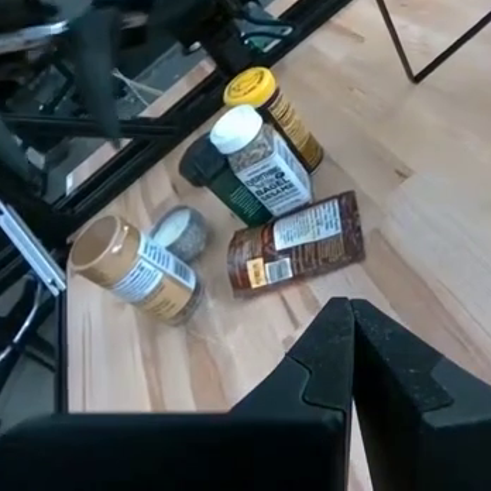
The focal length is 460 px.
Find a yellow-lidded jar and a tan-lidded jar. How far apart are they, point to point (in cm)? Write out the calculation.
Yellow-lidded jar: at (254, 98), depth ≈ 39.0 cm
Tan-lidded jar: at (130, 265), depth ≈ 37.8 cm
Offset in the image plane ≈ 17.6 cm
Depth offset = 39.0 - 37.8 = 1.2 cm
Total distance = sqrt(offset in the image plane^2 + depth offset^2) = sqrt(17.6^2 + 1.2^2) = 17.6 cm
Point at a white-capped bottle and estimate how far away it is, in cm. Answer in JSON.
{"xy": [250, 151], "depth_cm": 37.7}
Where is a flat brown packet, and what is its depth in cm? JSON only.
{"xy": [298, 243], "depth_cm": 40.2}
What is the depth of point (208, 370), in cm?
38.7
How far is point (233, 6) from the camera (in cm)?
58.6
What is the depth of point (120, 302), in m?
0.507
